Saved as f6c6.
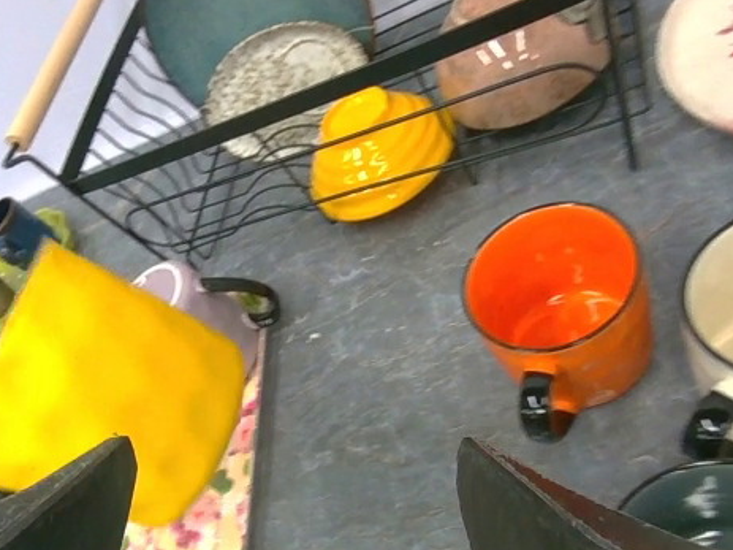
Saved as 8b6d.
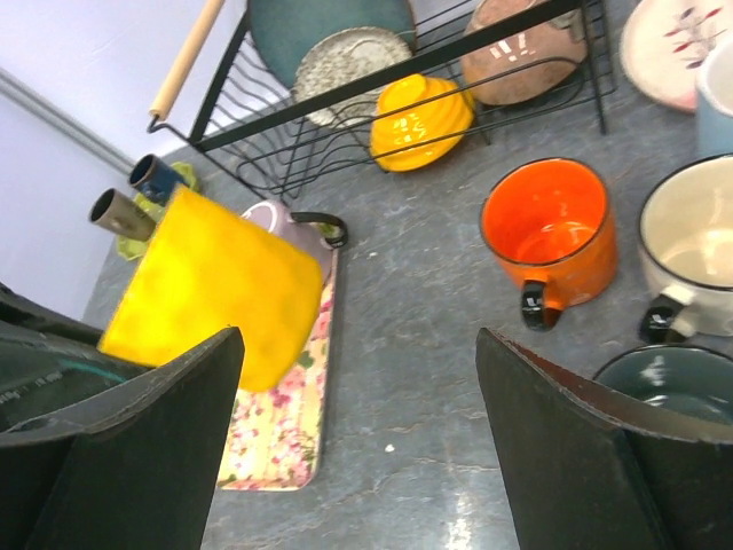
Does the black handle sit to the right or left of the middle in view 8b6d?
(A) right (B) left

A

